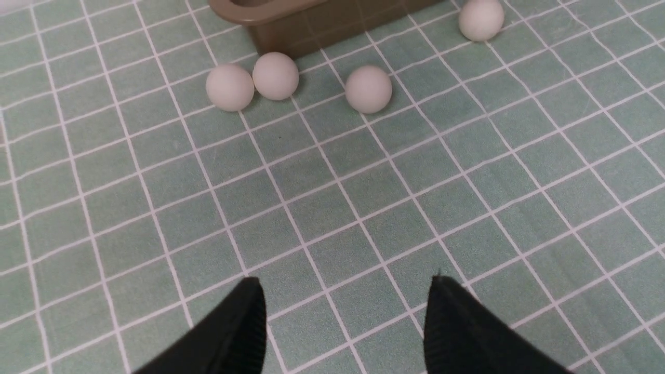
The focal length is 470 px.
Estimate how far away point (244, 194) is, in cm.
37.9
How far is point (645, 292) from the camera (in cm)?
34.0
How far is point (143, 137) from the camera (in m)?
0.41
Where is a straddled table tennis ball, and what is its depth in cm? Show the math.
Pixel: (368, 87)
Endpoints: (347, 100), (389, 79)
Size in the image = √((389 - 347)² + (100 - 79)²) = 47 px
Actual size ≈ 3.9 cm
Depth = focal length · actual size / size in the image = 470 · 3.9 / 47 = 39.0 cm
